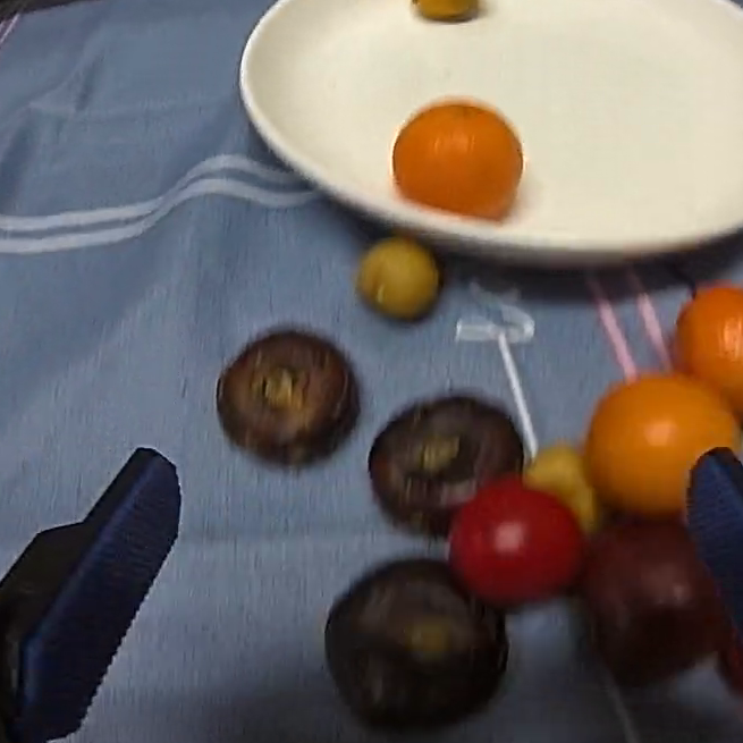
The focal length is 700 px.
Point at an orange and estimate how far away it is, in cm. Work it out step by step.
Position in the image: (456, 158)
Endpoints: (395, 141), (521, 172)
Span in pixels = sqrt((521 - 395)**2 + (172 - 141)**2) = 130 px
Real span ~ 4.4 cm
Depth = focal length * real span / span in pixels = 700 * 4.4 / 130 = 23.7 cm
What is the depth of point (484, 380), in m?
0.214
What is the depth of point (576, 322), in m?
0.229
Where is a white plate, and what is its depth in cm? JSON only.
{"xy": [665, 121], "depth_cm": 30.1}
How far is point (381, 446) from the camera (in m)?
0.185
